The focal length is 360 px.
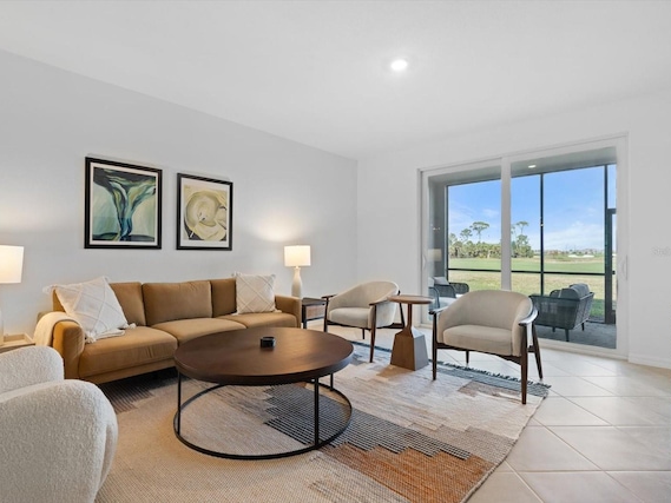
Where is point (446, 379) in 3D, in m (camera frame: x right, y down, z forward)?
(0.94, 1.09, 3.15)

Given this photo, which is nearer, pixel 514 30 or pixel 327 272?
pixel 514 30

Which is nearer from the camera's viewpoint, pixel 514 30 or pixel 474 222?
pixel 514 30

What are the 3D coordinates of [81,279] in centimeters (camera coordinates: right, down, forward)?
(-225, 25, 313)

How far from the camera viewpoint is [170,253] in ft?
12.3

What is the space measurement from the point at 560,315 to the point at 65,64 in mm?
5523

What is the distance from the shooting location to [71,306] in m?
2.64

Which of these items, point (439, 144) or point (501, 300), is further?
point (439, 144)

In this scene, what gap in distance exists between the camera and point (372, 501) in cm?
161

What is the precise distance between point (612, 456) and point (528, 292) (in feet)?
8.85

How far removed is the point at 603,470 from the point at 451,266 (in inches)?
136

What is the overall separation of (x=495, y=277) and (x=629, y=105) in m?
2.24

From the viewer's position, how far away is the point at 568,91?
3595 millimetres

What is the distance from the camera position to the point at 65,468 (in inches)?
46.3

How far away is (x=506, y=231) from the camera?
4.66m

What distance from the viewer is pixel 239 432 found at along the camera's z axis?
7.07 feet

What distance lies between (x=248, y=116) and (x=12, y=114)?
211cm

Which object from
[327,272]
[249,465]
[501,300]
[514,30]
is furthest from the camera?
[327,272]

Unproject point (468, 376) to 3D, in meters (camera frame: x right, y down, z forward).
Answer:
(1.16, 1.10, 3.26)

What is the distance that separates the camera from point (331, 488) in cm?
168

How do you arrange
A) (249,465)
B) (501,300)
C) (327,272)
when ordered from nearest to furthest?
(249,465)
(501,300)
(327,272)

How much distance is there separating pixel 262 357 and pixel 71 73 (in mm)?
3020

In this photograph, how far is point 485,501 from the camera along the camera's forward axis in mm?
1643
